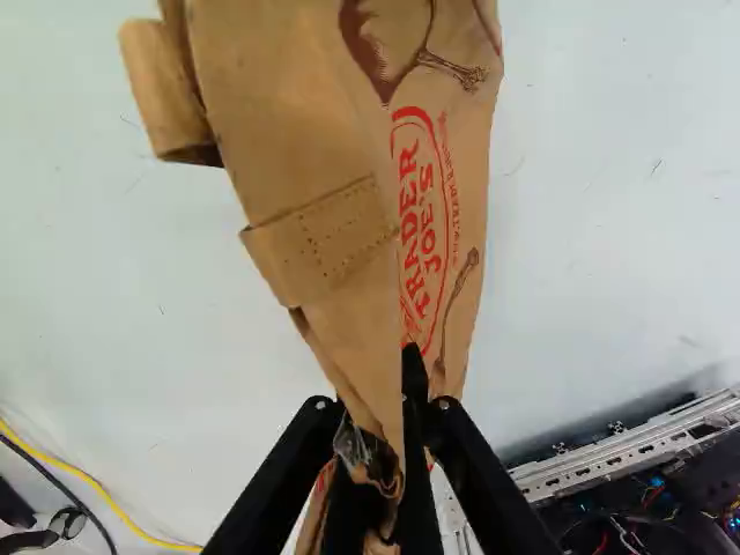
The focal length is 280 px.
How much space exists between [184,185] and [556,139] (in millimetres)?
445

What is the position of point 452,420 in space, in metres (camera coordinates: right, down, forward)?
(0.030, 0.056, 0.117)

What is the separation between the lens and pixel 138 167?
1.080 feet

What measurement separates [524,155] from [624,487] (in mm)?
521

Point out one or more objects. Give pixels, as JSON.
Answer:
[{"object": "folded paper handle", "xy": [324, 237]}, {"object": "bag", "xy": [319, 139]}]

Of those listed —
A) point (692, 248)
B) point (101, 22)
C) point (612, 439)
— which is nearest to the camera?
point (101, 22)

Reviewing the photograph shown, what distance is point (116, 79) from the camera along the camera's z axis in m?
0.292

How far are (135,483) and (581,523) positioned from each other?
866 mm

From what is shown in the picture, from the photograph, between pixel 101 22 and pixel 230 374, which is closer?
pixel 101 22

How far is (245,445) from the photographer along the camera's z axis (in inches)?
20.94

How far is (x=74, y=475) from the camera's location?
585mm

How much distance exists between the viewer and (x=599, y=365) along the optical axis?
44.4cm

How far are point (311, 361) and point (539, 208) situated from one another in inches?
15.41

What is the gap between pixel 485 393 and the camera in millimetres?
468

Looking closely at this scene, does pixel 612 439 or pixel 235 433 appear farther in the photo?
pixel 235 433

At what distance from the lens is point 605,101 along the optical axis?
0.297 m

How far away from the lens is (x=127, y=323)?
421mm

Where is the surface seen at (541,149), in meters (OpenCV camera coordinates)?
(0.186, -0.160, 0.318)
